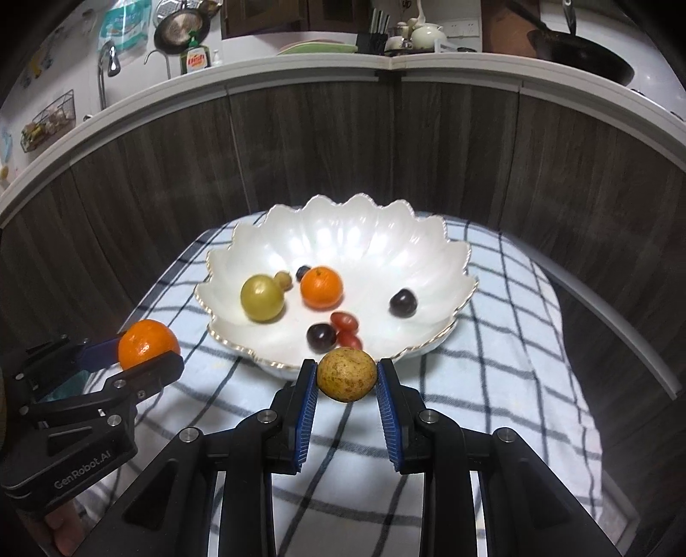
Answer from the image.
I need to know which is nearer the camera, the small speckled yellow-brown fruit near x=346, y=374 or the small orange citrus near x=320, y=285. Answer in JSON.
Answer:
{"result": "small speckled yellow-brown fruit"}
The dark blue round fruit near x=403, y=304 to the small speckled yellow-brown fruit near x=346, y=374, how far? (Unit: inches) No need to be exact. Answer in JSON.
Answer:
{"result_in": 7}
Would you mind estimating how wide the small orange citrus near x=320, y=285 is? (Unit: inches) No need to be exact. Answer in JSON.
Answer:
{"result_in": 2}
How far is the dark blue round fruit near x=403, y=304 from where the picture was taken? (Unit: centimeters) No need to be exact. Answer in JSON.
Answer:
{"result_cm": 26}
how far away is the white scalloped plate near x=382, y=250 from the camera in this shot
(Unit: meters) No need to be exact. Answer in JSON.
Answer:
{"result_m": 0.35}
